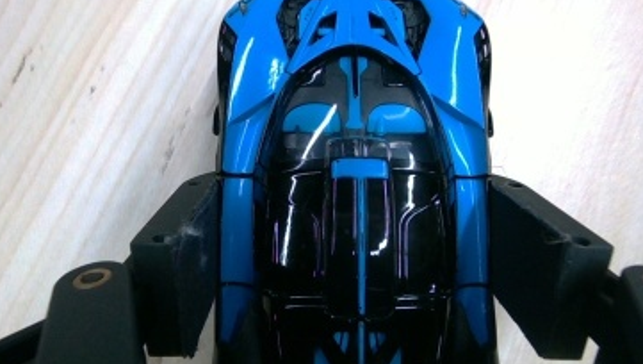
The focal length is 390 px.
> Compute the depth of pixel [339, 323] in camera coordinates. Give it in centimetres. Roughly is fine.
7 centimetres.
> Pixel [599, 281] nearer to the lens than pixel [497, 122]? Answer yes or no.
yes
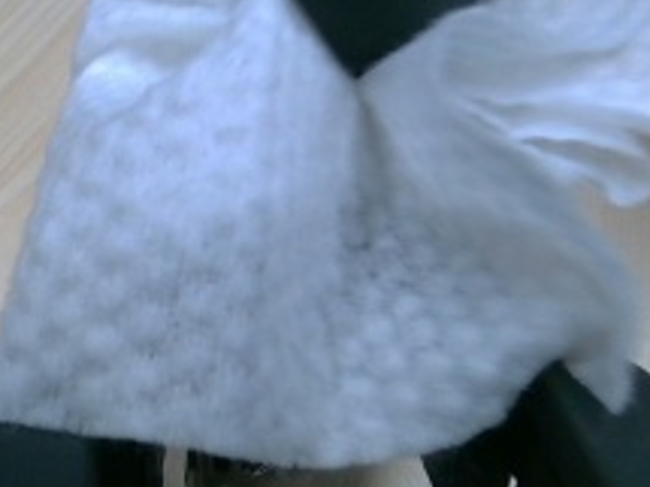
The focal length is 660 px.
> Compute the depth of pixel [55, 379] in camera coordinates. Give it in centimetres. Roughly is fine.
6 centimetres.
